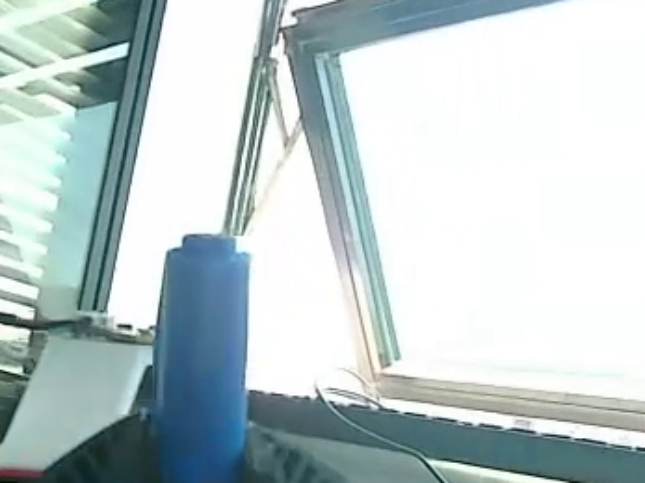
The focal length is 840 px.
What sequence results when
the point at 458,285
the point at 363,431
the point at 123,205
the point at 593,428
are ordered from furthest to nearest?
the point at 458,285
the point at 593,428
the point at 123,205
the point at 363,431

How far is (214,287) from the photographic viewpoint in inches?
4.75

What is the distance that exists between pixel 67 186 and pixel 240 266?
0.742 m

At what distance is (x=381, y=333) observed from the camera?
1.087 m

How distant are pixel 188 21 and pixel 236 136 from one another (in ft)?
0.444

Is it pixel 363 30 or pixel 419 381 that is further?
pixel 419 381

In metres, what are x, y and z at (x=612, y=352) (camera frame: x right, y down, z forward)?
(0.302, 0.117, 0.904)

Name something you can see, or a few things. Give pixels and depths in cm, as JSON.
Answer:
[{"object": "pen", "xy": [199, 337], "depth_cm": 12.0}]

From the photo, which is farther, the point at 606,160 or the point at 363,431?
the point at 606,160

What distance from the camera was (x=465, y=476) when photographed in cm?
48.3

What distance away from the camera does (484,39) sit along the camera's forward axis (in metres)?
0.896

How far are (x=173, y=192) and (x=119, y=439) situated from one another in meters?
0.752

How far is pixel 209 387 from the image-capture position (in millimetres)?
121

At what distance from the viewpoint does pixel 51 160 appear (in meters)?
0.819

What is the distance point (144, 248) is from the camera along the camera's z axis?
31.98 inches

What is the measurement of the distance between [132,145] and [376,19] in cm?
30.9

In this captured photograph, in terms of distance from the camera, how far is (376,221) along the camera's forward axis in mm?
1066

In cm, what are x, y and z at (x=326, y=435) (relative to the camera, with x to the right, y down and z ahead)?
(0.3, 12.9, 55.3)
